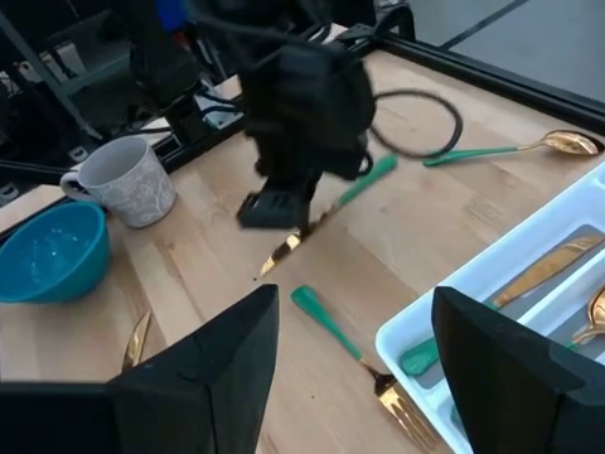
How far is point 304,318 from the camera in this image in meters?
0.416

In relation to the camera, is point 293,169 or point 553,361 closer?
point 553,361

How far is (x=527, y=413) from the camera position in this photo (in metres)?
0.065

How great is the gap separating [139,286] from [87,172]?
6.97 inches

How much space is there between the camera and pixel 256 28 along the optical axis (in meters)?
0.326

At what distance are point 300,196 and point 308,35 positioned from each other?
14.6 centimetres

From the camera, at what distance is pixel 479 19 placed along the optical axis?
239.5cm

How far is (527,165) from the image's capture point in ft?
1.507

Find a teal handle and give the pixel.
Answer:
(364, 182)

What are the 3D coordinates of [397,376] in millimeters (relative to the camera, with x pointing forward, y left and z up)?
(306, -73, -114)

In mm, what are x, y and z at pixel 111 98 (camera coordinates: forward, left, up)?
(2693, 1244, 835)

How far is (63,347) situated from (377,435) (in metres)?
0.378

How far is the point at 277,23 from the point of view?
0.340 meters

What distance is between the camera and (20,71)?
2.224 meters

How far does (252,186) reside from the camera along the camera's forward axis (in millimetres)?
580

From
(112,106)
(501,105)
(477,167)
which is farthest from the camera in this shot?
(112,106)

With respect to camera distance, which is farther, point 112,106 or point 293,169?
point 112,106

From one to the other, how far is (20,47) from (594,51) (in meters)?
2.851
